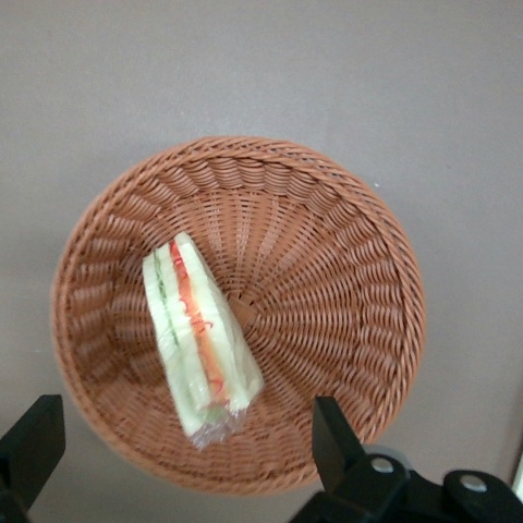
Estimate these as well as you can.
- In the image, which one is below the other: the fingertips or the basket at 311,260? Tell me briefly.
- In the image, the fingertips are below the basket at 311,260.
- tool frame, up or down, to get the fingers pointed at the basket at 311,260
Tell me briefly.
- Move up.
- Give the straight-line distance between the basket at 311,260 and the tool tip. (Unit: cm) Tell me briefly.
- Something like 22.2 centimeters.
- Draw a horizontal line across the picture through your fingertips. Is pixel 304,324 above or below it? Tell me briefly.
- Pixel 304,324 appears above the fingertips in the picture.
